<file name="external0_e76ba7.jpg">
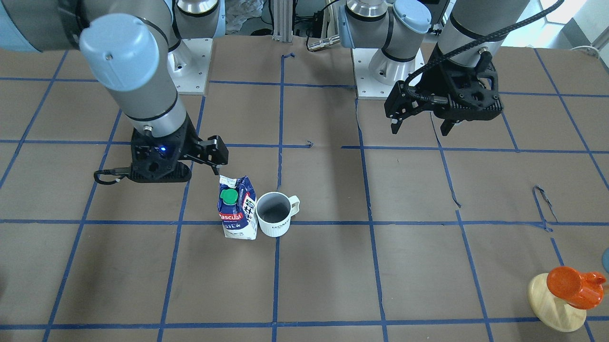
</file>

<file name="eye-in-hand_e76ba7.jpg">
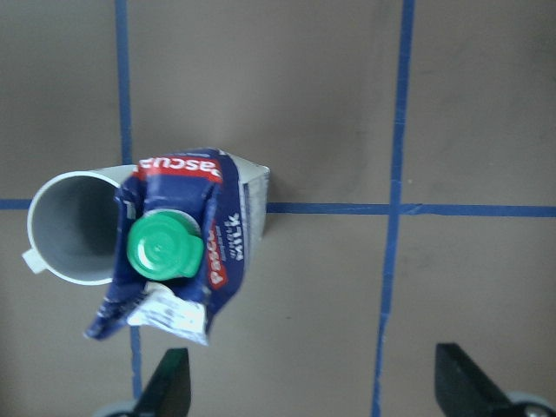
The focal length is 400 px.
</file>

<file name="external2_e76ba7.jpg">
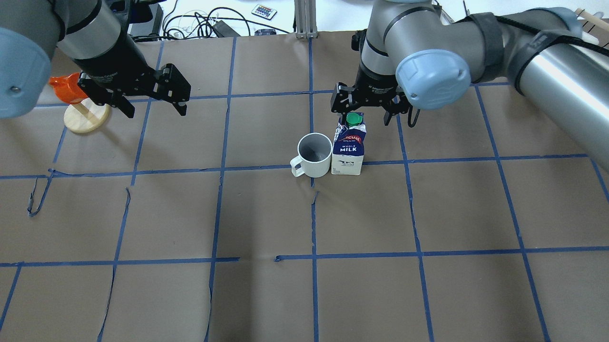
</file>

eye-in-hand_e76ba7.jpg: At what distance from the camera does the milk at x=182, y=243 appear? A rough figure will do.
Close to 18 centimetres.
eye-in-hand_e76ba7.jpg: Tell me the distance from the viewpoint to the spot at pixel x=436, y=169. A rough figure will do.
Roughly 36 centimetres from the viewpoint.
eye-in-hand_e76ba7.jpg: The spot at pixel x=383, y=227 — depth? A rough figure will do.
Depth: 37 centimetres.
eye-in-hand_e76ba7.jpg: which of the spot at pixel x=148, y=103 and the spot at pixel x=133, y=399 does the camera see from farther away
The spot at pixel x=133, y=399 is deeper.
